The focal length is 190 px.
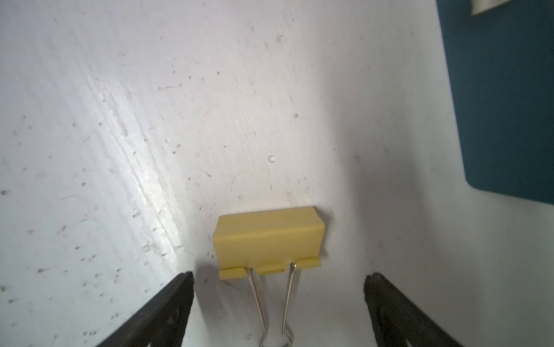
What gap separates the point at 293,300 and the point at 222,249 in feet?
0.178

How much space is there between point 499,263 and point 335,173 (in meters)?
0.127

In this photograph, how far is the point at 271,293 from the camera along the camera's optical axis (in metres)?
0.107

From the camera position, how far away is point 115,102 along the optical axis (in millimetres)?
87

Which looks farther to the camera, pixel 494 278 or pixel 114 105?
pixel 494 278

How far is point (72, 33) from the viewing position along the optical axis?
0.083m

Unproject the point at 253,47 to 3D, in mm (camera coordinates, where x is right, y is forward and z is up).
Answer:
(-12, 93, 55)

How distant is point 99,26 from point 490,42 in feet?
0.573

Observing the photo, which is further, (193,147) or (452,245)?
(452,245)

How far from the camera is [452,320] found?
126 millimetres

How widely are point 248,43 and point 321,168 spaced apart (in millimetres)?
67

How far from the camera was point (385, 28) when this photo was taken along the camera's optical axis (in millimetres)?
102

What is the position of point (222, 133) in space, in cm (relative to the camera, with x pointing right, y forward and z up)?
(-2.7, 9.5, 1.7)

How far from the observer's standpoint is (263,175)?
0.100 metres

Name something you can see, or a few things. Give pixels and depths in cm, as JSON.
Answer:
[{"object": "yellow clip", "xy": [267, 240], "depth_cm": 8.7}, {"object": "white table", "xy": [149, 120], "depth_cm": 9.0}]

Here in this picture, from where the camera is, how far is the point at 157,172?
93 mm

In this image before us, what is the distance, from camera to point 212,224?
99 mm
